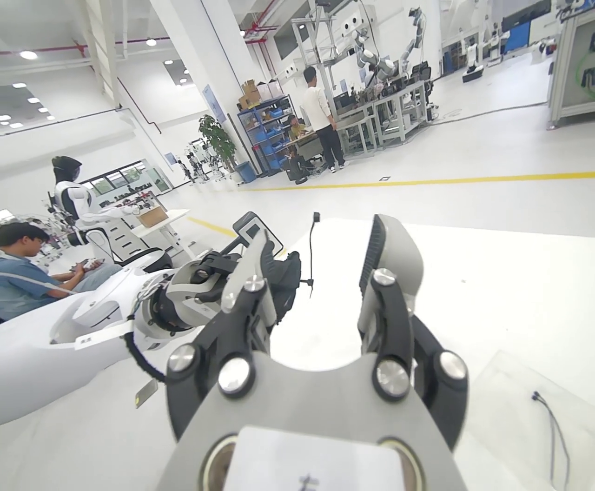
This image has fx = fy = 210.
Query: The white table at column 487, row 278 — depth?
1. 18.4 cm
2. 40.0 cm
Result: 2
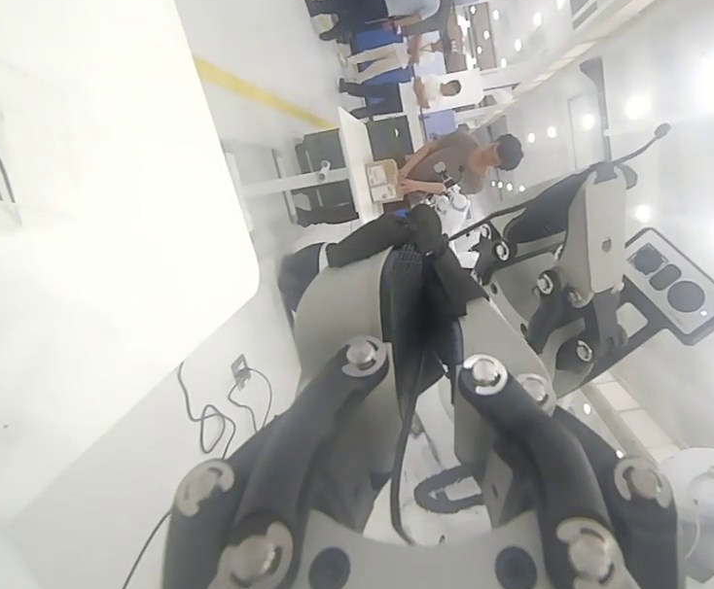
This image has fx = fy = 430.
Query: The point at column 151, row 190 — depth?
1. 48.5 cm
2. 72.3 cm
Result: 1
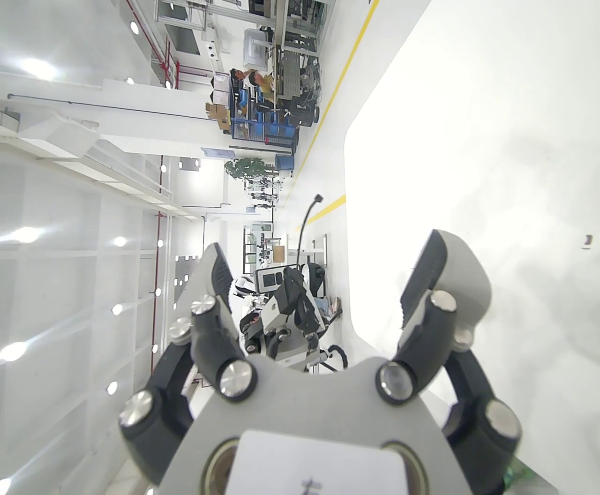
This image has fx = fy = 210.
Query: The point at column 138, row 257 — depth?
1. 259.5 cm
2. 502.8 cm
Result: 2
